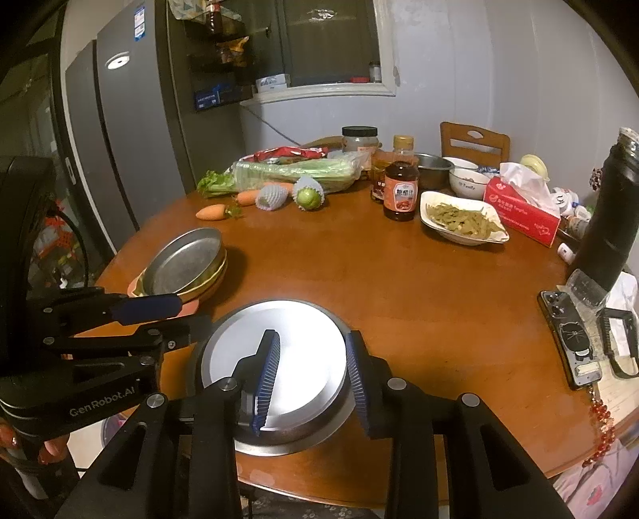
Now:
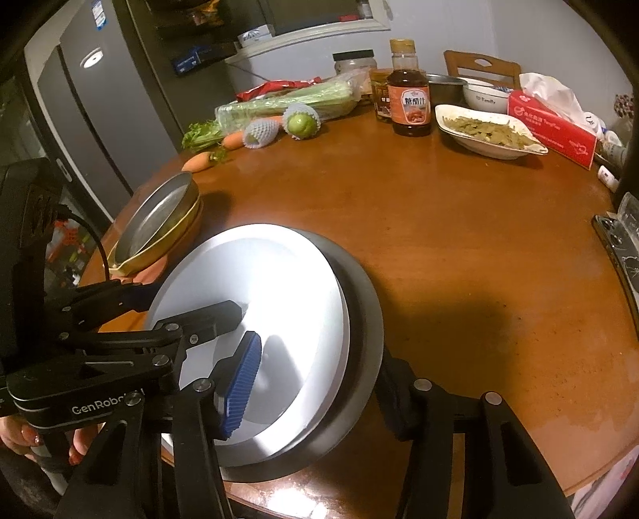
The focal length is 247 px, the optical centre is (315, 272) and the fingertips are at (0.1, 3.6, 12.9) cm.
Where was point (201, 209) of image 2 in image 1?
[226, 266]
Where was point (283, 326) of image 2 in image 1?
[299, 364]
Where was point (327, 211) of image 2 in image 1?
[327, 283]
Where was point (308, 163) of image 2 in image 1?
[312, 235]
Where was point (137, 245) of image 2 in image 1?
[162, 281]
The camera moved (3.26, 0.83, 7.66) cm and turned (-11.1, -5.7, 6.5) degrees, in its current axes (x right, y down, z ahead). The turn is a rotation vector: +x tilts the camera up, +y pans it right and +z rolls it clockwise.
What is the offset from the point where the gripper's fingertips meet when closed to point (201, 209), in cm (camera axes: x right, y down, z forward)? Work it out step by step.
Match in image 1: (226, 266)
Lens distortion: too large to triangulate
Depth by eye: about 23.2 cm
Right of the camera: about -11.9 cm
Down from the camera: about -6.6 cm
From the fingertips = (right, down, depth) - fingertips = (-11.9, -6.6, 23.2) - (0.1, 3.6, 12.9) = (-12.0, -10.2, 10.3) cm
Between the fingers? no
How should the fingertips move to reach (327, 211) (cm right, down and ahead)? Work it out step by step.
Match in image 1: (327, 283)
Lens distortion: small
Without the rotation = (327, 283) rotated by (11.1, 5.7, -6.5) degrees = (351, 232)
Shift in x = 351 - 327 = 24 px
Pixels from centre = 351 - 315 = 36 px
Depth = (focal length * move right - pixels from centre * move ahead) / shift = (247 * 3.26 - 36 * 7.66) / 24 = (805.22 - 275.76) / 24 = 529.46 / 24 = 22.1 cm
Right of the camera: about 1.1 cm
Down from the camera: about -5.6 cm
From the fingertips = (right, down, depth) - fingertips = (1.1, -5.6, 22.1) - (0.1, 3.6, 12.9) = (1.0, -9.2, 9.2) cm
Between the fingers? no
